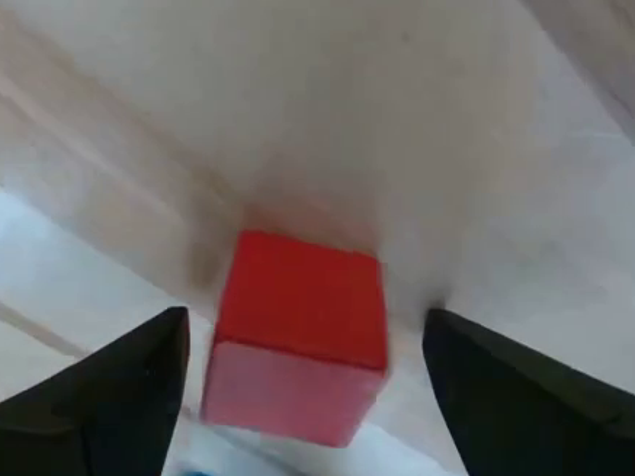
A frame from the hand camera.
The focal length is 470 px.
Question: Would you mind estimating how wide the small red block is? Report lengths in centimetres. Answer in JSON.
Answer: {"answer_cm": 3.3}

